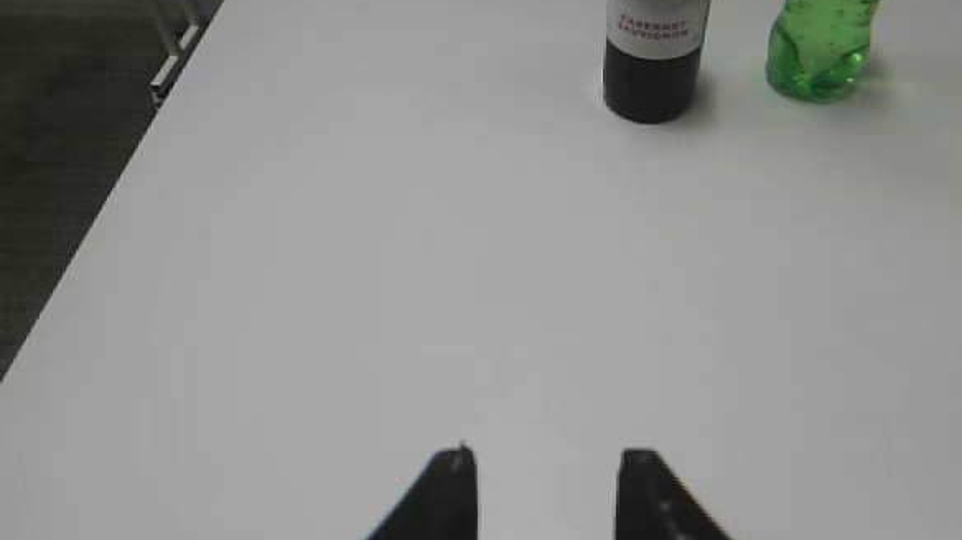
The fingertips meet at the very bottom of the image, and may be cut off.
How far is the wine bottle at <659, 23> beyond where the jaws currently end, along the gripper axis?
Still 0.423 m.
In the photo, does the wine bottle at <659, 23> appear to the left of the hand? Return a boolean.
False
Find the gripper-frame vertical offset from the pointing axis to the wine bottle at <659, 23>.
You'd move 0.055 m up.
